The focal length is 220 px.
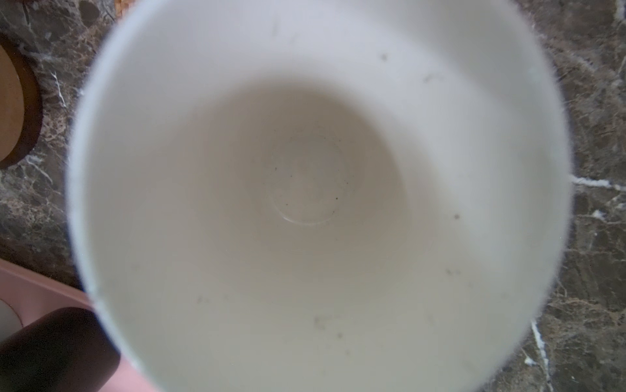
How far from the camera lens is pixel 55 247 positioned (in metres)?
0.197

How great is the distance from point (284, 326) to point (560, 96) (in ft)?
0.860

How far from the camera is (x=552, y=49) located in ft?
0.567

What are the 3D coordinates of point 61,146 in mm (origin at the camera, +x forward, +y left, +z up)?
(185, 212, 38)

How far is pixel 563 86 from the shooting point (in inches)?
6.94

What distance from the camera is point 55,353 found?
16.6cm

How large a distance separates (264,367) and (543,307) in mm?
277

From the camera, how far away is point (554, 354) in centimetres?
21.0

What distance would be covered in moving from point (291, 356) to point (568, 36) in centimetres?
28.2

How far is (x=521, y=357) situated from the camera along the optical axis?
0.210 metres

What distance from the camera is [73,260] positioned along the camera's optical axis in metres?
0.198

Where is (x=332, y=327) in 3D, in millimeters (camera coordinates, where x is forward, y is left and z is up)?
(67, -6, -38)

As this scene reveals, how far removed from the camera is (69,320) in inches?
7.44

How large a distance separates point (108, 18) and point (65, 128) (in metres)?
0.091

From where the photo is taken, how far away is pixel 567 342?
20.8 centimetres

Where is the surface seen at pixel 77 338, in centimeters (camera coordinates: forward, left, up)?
(18.1, 19.5, -11.1)
